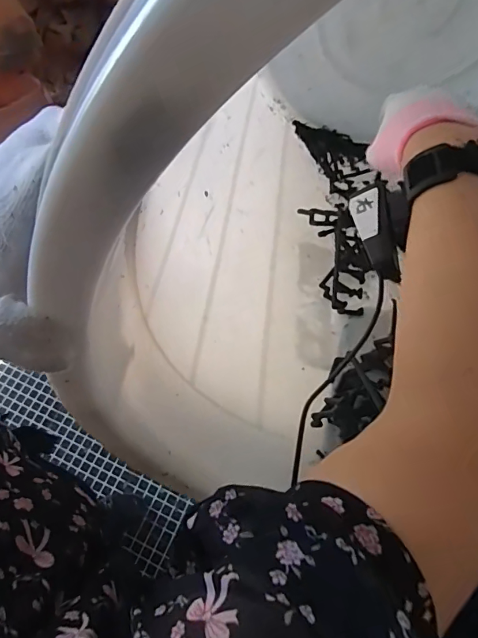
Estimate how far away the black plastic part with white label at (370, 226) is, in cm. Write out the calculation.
Opposite edges: (377, 182), (396, 283)
Actual size ≈ 7.6 cm
Apparent size = √((396 - 377)² + (283 - 182)²) = 103 px
Focal length ≈ 450 px
Depth = focal length × actual size / apparent size = 450 × 7.6 / 103 = 33.2 cm
